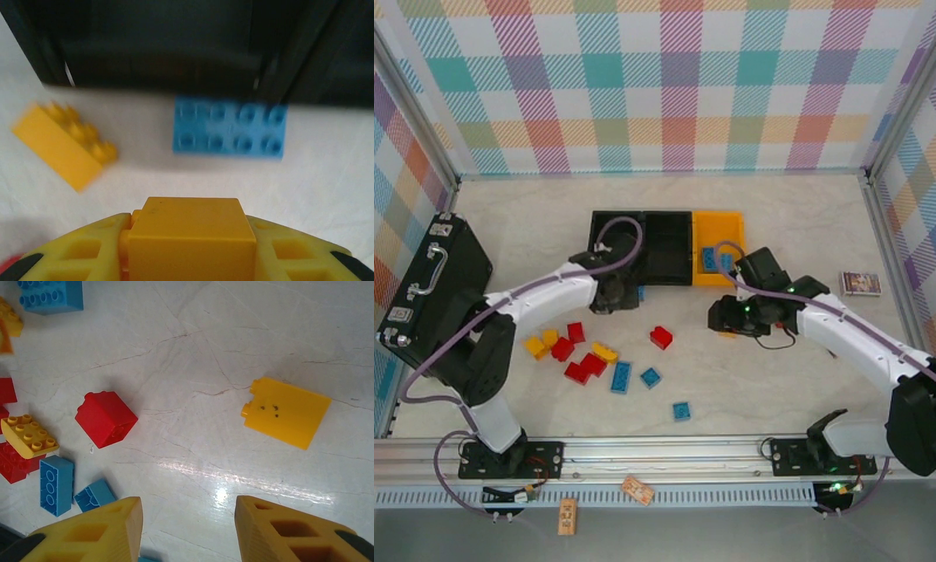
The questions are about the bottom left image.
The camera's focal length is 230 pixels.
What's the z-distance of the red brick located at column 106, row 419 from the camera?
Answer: approximately 7.6 inches
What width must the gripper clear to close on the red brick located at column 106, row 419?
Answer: approximately 2.0 inches
